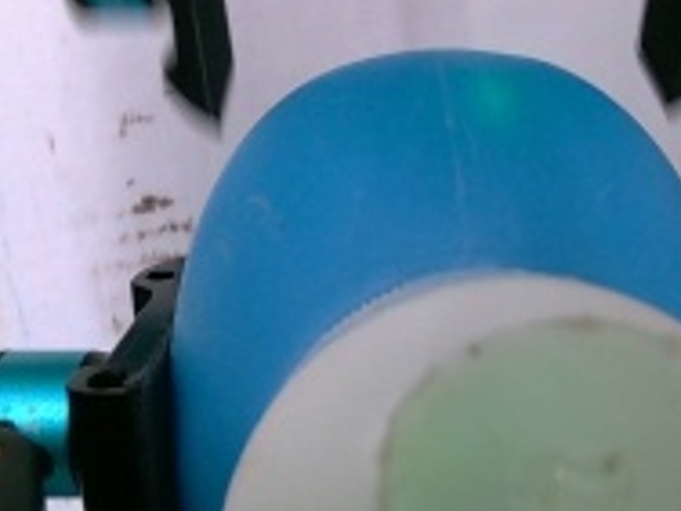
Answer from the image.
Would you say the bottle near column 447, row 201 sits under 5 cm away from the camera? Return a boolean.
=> false
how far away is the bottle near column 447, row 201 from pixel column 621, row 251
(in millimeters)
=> 19 mm
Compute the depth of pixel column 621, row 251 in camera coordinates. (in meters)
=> 0.080 m
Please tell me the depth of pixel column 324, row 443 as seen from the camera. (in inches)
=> 2.4 in
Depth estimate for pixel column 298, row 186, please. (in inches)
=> 3.3 in
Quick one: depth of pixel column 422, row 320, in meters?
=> 0.063 m
